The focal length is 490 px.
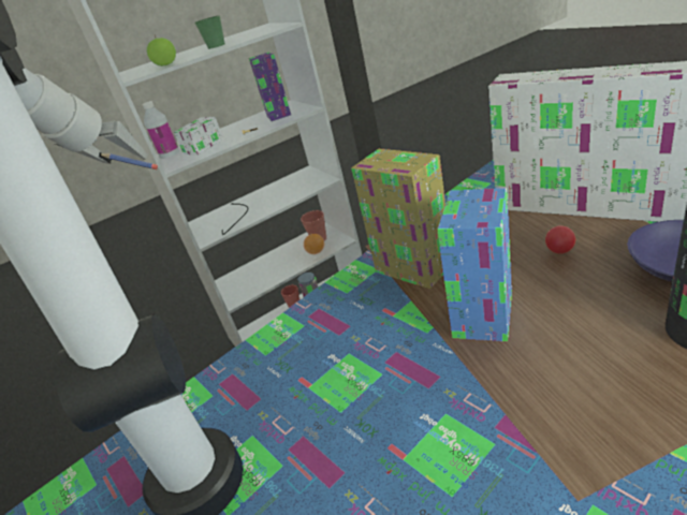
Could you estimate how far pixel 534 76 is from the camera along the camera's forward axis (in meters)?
0.71

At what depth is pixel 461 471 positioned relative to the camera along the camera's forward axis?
469 mm

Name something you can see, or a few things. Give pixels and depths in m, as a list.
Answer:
- box (477, 263): 0.537 m
- ball (560, 239): 0.680 m

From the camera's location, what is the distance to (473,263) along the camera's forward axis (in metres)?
0.54

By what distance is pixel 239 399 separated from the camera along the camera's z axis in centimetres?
61.1

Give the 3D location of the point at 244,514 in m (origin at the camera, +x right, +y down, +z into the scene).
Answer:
(-0.098, 0.253, 0.483)

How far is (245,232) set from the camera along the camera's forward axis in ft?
9.03

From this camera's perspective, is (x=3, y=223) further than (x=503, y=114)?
No

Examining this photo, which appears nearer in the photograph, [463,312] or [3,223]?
[3,223]

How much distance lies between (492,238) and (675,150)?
33.9 centimetres

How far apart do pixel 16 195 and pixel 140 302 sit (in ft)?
7.25

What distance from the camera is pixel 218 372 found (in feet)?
2.17

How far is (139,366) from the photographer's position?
0.40 meters

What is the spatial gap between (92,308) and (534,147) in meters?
0.64

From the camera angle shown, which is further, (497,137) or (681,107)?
(497,137)

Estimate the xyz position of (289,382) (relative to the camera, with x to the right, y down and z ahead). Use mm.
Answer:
(-68, 157, 616)

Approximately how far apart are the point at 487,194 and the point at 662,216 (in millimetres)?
328

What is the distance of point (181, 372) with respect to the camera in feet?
1.48
